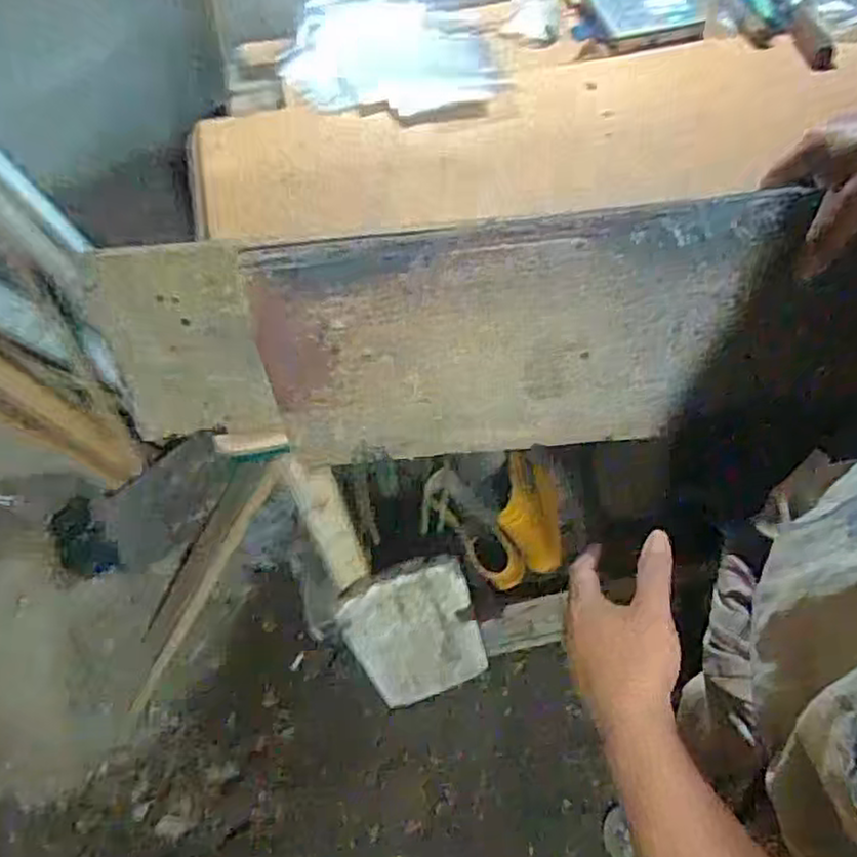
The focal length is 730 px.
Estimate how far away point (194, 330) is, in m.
0.603
